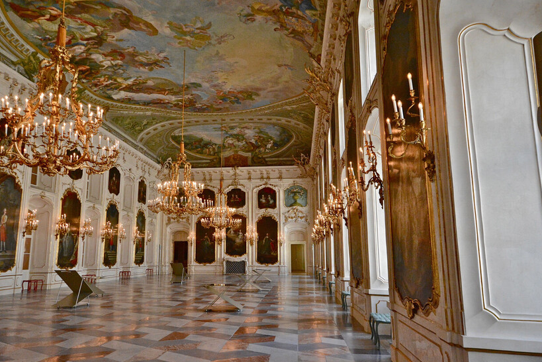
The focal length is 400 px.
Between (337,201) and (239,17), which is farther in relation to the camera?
(239,17)

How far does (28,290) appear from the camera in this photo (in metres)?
12.9

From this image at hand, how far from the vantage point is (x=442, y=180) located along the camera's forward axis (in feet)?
11.0

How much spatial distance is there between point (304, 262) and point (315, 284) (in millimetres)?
11280

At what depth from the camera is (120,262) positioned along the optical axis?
66.7 ft

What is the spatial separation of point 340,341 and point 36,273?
1254cm

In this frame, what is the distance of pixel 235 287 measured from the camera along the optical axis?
14876mm

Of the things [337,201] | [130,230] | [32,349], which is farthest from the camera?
[130,230]

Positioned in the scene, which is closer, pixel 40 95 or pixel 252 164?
pixel 40 95

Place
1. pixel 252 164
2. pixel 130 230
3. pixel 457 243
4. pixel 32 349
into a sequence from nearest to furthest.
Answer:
pixel 457 243
pixel 32 349
pixel 130 230
pixel 252 164

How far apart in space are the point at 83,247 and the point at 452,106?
1636 cm

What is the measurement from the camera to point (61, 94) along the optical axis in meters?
6.18

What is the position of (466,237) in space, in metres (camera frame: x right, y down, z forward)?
(1.51, 0.43, 3.13)

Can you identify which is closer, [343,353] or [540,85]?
[540,85]

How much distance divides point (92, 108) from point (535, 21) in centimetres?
1731

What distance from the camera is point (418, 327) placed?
12.8 feet

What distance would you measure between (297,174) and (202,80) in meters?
12.5

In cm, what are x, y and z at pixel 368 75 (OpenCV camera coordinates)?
(176, -192, 732)

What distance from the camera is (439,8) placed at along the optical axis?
3.39 m

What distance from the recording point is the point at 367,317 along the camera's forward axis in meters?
6.53

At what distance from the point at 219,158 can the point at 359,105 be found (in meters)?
20.4

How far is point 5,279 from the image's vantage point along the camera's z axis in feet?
39.1

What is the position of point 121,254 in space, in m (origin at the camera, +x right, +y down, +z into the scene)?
(-7.91, 3.87, 20.50)
